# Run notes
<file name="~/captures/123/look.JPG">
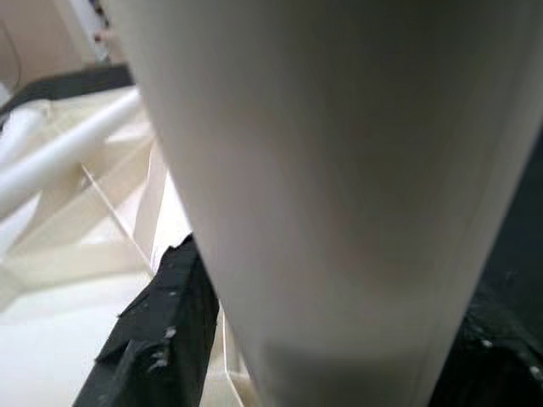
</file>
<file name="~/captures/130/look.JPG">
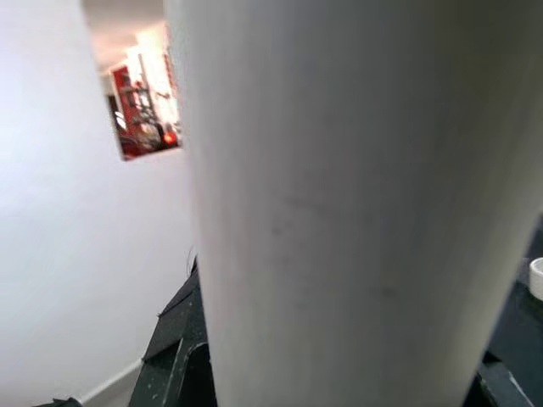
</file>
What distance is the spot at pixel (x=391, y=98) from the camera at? 4.4 centimeters
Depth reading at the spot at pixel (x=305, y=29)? 4.4 centimeters
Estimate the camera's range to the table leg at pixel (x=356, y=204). 4.7 centimeters
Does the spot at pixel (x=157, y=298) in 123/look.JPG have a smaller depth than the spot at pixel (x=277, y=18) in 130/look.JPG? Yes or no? no
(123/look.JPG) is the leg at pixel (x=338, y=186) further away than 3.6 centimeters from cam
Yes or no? yes
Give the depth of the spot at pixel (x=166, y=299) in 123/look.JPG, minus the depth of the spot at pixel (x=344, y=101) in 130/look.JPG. 2.1 centimeters
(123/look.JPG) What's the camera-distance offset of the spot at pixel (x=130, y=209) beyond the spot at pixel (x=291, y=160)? 23.9 centimeters
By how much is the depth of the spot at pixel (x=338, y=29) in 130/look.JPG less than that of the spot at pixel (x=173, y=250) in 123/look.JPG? 3.7 centimeters
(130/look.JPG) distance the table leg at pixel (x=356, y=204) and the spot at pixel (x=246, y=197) 1.6 centimeters
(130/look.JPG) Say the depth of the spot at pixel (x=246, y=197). 5.2 centimeters
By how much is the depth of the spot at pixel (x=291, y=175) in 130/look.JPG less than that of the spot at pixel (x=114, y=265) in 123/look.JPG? 20.1 centimeters
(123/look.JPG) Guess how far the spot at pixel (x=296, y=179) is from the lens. 5.0 centimeters
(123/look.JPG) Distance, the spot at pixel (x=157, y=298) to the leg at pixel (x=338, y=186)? 4.1 centimeters
